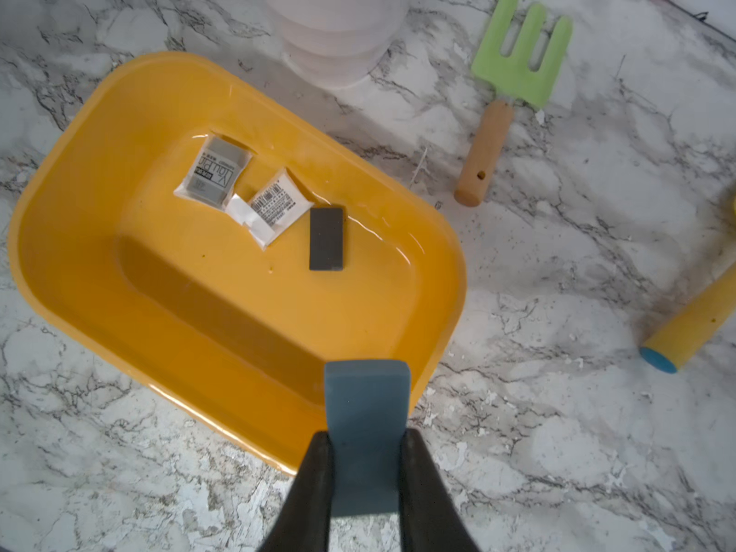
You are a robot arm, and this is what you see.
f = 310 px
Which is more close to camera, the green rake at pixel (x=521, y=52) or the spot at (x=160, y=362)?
spot at (x=160, y=362)
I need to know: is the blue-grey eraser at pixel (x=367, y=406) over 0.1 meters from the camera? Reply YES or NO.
NO
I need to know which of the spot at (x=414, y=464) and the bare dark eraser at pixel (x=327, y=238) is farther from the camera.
bare dark eraser at pixel (x=327, y=238)
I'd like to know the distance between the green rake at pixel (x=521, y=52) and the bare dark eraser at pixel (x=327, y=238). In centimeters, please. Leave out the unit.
22.3
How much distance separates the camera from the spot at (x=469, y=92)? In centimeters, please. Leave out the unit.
26.6
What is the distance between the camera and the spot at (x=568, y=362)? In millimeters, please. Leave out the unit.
257
